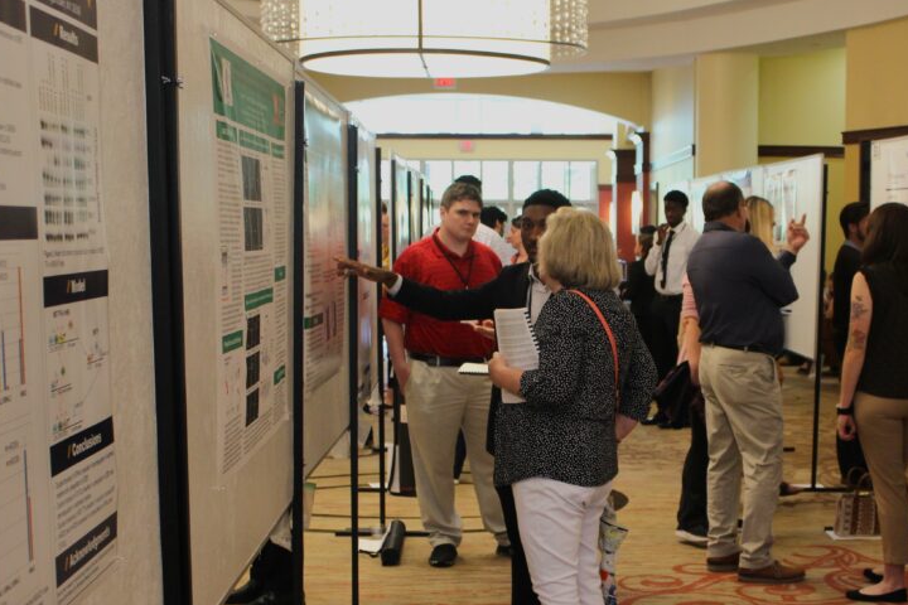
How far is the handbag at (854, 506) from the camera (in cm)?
634.4
